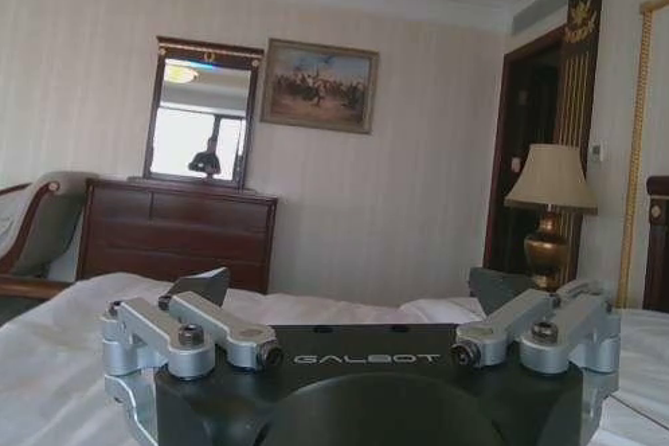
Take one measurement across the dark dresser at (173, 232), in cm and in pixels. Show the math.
Actual size ≈ 113.2 cm
Edges: (82, 225), (272, 240)
Size in pixels = √((272 − 82)² + (240 − 225)²) = 191 px
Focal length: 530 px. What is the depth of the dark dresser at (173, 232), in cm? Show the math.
Distance = focal length × actual size / size in pixels = 530 × 113.2 / 191 = 314.1 cm
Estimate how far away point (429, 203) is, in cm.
381.0
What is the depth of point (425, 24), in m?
3.858
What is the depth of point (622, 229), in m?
2.360
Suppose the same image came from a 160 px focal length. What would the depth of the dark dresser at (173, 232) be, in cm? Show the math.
Distance = focal length × actual size / size in pixels = 160 × 113.2 / 191 = 94.8 cm
